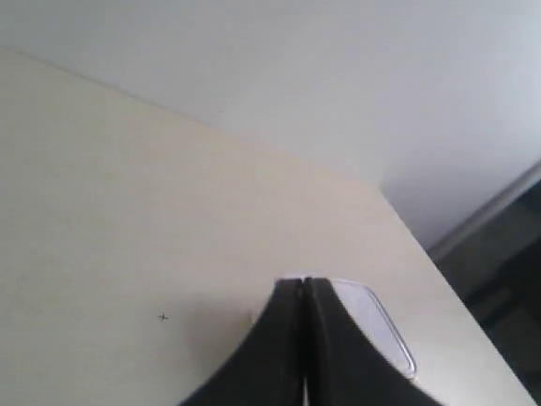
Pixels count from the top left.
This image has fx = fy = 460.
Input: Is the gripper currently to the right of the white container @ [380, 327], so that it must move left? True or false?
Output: False.
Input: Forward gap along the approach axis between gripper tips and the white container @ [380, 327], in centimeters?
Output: Around 32.9 cm.
